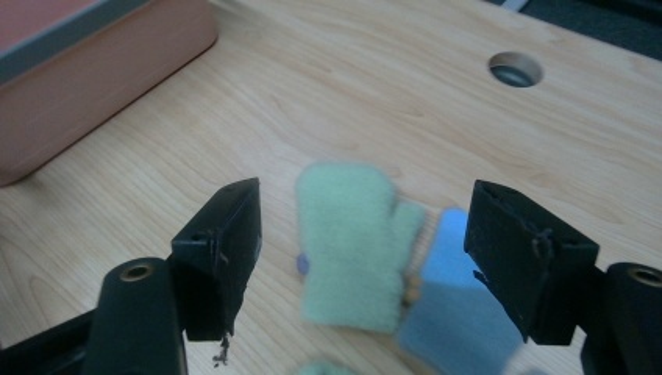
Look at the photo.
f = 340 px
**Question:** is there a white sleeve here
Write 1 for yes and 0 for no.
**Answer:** 0

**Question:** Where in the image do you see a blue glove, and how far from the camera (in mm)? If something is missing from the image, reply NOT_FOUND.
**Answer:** (x=456, y=308), 200 millimetres

